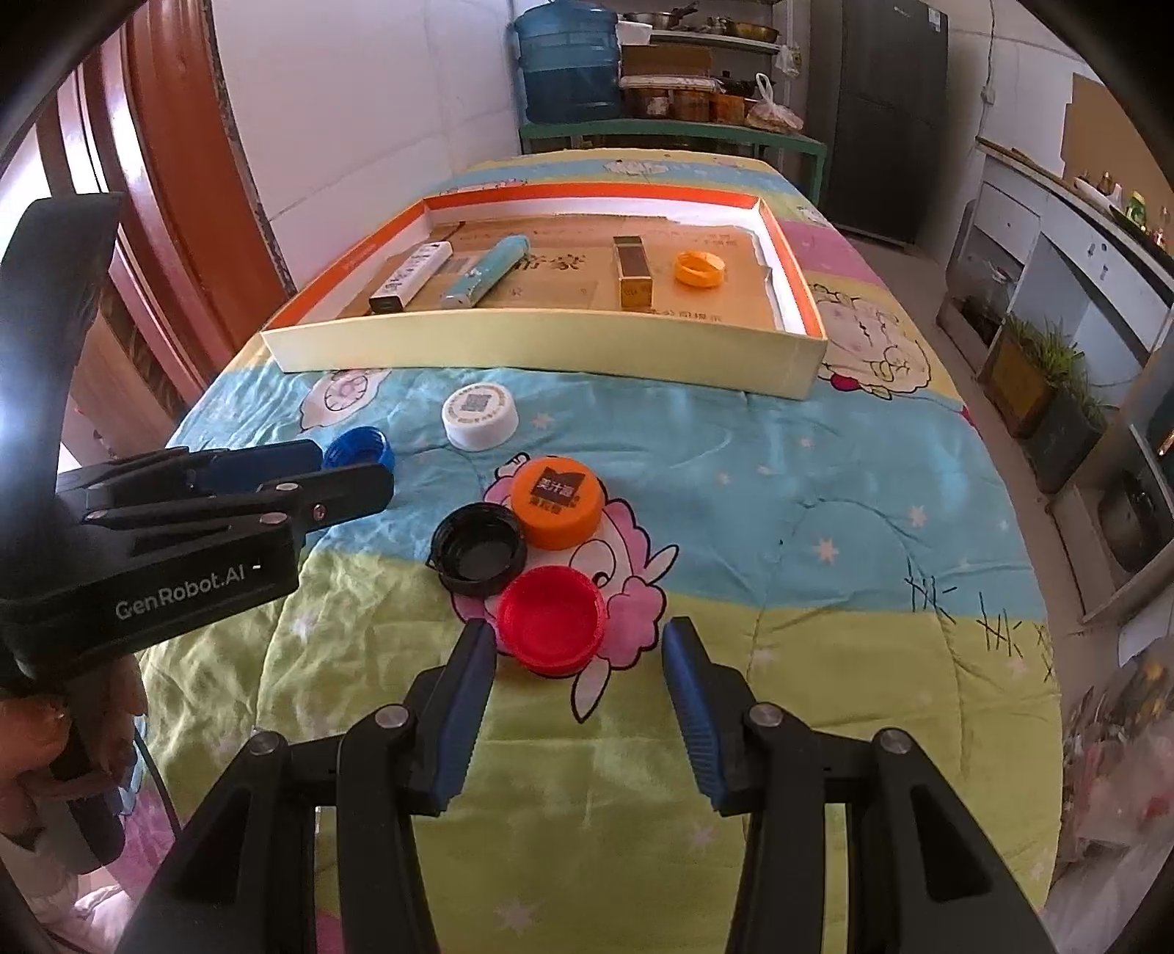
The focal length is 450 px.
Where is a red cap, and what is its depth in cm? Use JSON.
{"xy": [552, 614], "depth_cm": 12.9}
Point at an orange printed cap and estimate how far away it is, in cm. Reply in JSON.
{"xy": [556, 498], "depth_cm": 14.3}
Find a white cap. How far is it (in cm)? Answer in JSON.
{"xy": [478, 415], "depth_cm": 16.8}
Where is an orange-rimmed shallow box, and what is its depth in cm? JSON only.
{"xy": [552, 316], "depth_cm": 17.3}
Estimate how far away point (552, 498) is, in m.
0.143
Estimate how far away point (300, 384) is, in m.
0.216
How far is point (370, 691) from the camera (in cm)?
12.1
